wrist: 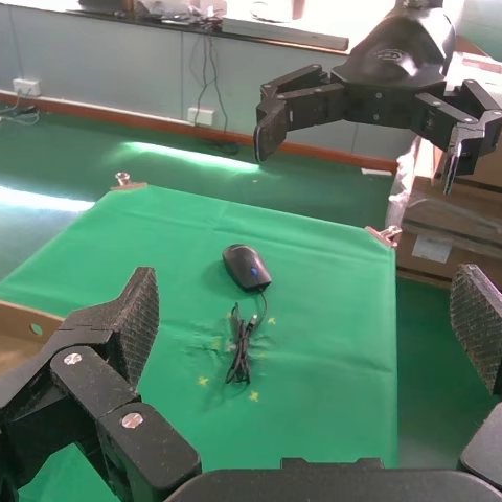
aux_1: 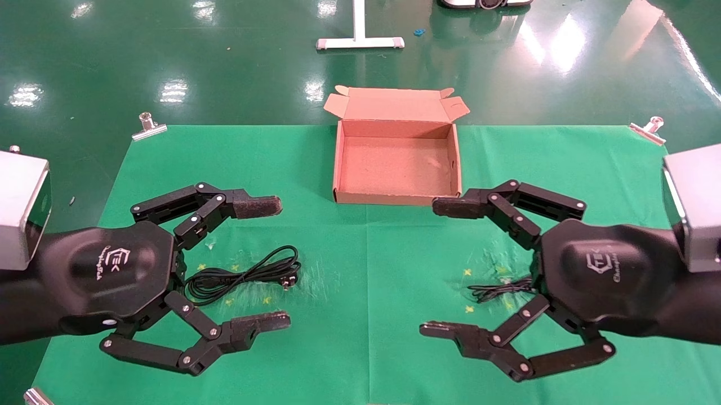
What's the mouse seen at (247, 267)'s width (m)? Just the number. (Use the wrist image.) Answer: 0.058
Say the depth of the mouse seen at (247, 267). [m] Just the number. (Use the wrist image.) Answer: 0.731
